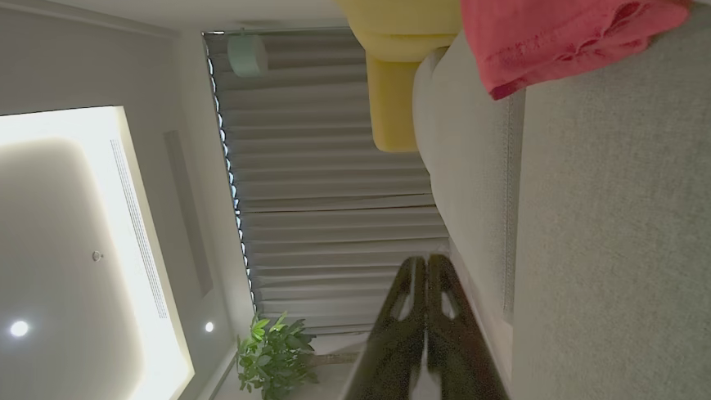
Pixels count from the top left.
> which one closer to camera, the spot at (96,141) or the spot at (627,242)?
The spot at (627,242), by the look of it.
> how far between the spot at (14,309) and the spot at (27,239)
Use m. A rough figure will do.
The distance is about 0.4 metres.
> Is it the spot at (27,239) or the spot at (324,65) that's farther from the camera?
The spot at (324,65), by depth.
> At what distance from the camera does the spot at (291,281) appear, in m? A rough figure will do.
Its depth is about 4.1 metres.
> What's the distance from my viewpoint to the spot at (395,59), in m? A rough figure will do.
It's 2.4 metres away.
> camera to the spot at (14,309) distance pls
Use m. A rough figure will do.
Looks like 2.3 metres.
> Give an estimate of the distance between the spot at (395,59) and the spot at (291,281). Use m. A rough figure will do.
About 2.5 metres.
